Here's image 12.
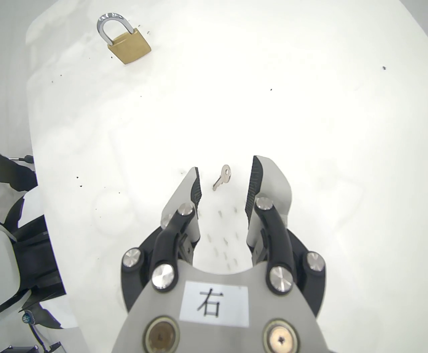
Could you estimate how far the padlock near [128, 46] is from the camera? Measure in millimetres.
202
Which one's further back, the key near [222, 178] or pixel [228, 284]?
key near [222, 178]
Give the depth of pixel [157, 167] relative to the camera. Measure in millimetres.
192
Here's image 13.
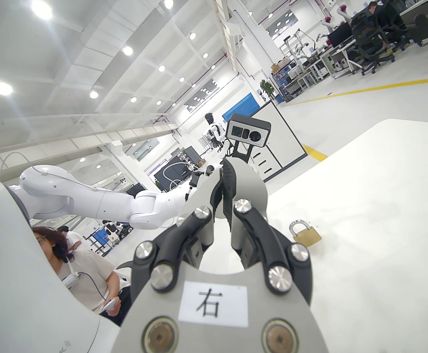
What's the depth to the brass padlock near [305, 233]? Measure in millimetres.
300
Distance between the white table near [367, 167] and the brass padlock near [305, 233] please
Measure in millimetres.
220
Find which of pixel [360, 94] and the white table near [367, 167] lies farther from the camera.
pixel [360, 94]
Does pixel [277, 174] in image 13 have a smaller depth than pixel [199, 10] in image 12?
nope
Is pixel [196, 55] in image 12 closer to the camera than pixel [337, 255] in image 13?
yep
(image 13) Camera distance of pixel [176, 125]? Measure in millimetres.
6301
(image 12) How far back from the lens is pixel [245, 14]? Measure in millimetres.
193
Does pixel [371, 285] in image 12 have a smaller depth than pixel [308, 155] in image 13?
yep
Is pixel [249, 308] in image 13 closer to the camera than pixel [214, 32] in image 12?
yep
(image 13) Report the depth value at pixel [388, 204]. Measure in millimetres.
252
